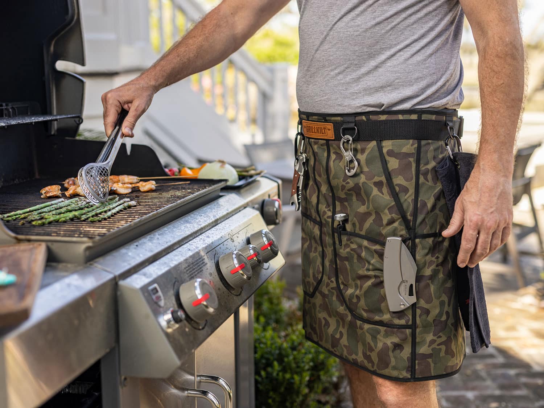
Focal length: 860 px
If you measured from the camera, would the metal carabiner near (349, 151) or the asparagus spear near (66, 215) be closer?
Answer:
The asparagus spear is nearer.
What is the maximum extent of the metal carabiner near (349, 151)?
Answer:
Looks like 0.4 ft.
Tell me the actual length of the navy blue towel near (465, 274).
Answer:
1.5 ft or so.
